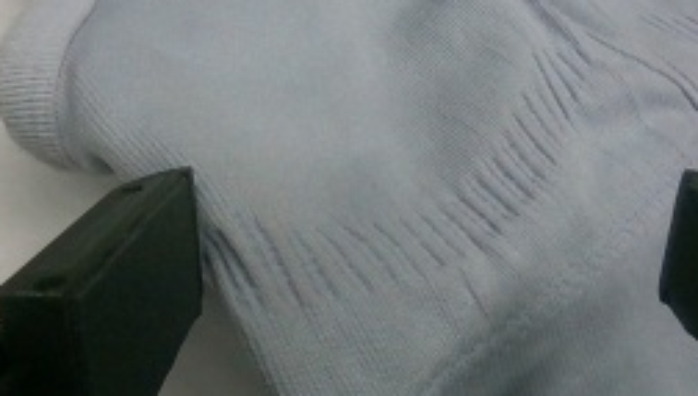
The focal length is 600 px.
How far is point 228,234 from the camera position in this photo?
0.391ft

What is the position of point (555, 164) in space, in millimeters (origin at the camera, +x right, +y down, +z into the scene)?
(62, -10, 176)

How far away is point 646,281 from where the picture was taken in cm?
16.9

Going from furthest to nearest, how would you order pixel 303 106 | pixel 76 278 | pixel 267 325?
pixel 303 106 > pixel 267 325 > pixel 76 278

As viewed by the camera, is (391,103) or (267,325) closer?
(267,325)

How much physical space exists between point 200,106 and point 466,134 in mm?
76

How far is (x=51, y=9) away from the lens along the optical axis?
15.1cm

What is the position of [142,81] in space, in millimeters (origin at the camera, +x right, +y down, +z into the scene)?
(-49, -28, 144)

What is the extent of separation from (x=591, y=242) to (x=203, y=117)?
11.1 cm

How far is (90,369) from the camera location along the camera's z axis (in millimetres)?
67

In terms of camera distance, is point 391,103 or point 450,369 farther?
point 391,103

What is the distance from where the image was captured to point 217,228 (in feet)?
0.390

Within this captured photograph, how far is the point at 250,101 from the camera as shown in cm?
16.0

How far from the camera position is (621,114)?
197 mm

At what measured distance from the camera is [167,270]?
3.52 inches

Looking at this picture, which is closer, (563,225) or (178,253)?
(178,253)

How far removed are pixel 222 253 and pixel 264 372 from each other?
0.079 feet

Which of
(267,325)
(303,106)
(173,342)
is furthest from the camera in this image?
(303,106)

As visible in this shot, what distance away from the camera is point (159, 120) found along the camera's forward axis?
0.445 feet

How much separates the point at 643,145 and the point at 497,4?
0.068 metres

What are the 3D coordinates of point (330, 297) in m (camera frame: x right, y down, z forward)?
(-0.004, 0.021, 0.127)

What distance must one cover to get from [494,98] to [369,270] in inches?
2.95

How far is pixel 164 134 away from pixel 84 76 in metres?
0.023
